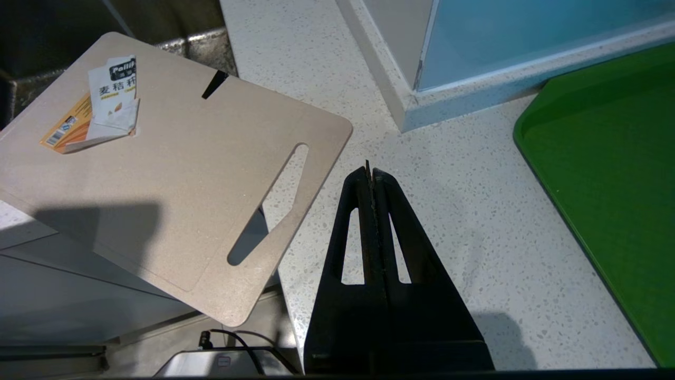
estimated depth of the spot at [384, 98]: 39.5 cm.
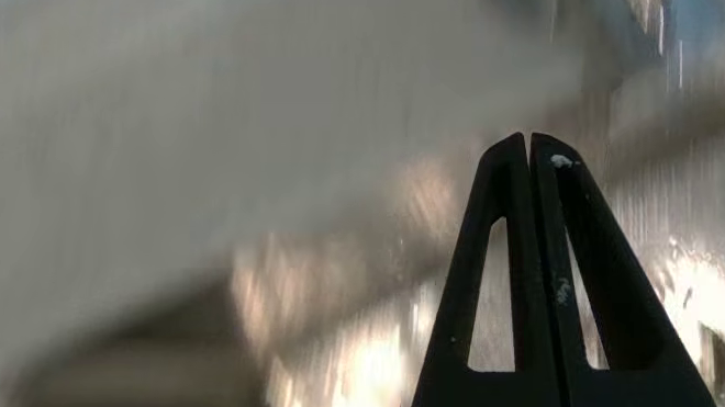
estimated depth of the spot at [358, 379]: 44.7 cm.
